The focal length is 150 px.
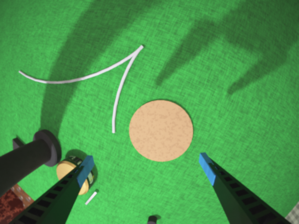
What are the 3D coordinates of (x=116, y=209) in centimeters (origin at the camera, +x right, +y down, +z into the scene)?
(-7.7, 22.7, 28.2)

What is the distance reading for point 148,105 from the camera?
0.747 feet

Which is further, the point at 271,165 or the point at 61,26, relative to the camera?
the point at 61,26

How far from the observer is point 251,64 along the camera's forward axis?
0.193 metres

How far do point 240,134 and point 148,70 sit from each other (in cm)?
18.9

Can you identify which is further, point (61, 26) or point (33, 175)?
point (33, 175)

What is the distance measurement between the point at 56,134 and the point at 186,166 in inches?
10.99

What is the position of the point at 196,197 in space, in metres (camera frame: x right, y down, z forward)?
(0.094, 0.170, 0.245)

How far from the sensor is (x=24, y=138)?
304 mm

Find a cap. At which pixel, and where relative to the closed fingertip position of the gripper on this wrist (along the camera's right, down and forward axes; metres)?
[152, 219], offset (0.010, 0.187, 0.123)

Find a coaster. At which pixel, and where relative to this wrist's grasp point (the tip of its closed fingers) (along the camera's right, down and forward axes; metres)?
[160, 130], offset (0.021, -0.016, 0.099)

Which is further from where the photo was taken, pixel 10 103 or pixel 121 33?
pixel 10 103

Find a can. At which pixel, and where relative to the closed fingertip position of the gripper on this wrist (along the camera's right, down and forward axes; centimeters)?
(68, 166), offset (-15.3, 6.1, 10.8)

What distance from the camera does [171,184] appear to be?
0.248 m

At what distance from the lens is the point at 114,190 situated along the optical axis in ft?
0.892

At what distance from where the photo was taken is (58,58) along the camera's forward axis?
24.6cm

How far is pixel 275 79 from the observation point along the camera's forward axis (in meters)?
0.187

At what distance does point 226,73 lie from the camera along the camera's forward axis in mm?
204

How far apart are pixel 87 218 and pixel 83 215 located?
13mm

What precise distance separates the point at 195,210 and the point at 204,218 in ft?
0.133
